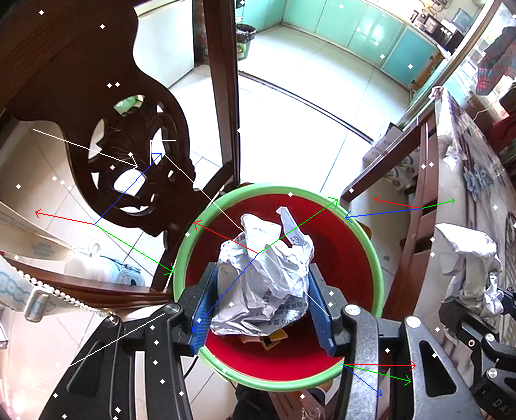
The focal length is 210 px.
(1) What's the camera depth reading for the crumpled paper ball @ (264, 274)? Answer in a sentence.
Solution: The camera is 3.1 inches from the crumpled paper ball @ (264, 274).
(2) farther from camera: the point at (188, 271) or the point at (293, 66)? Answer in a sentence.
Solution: The point at (293, 66) lies farther out.
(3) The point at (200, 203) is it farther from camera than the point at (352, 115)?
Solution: no
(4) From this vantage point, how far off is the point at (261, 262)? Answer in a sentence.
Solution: Its depth is about 3.1 inches.
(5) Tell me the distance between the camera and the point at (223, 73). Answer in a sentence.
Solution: That's 10.1 inches.
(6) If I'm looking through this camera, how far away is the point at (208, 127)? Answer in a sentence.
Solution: The camera is 43.0 inches from the point at (208, 127).
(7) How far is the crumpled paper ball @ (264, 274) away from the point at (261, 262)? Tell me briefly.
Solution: roughly 0.2 inches
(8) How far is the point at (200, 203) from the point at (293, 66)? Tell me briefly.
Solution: Roughly 63.5 inches in a straight line.
